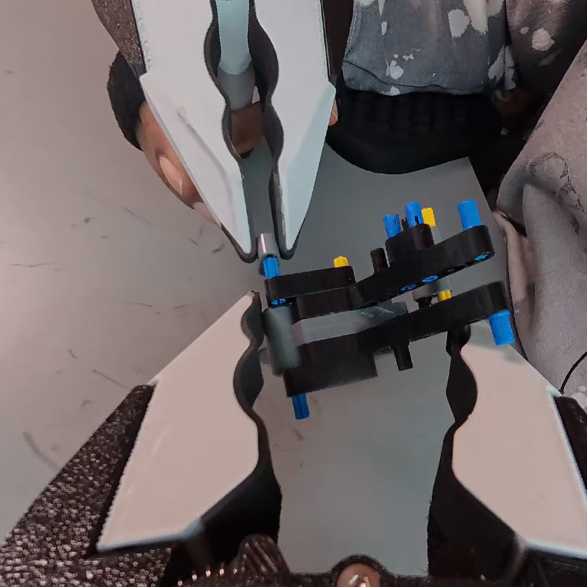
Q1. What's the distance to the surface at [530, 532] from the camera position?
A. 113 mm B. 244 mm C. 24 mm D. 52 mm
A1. D

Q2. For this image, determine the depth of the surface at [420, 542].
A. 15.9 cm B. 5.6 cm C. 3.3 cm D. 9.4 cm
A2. A

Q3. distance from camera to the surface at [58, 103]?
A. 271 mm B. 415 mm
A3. A

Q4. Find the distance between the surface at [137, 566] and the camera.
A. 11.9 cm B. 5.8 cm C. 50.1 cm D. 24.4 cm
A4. B

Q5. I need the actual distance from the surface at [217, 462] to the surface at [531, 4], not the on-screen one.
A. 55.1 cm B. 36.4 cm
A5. B

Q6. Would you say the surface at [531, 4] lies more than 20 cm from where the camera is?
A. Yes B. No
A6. A

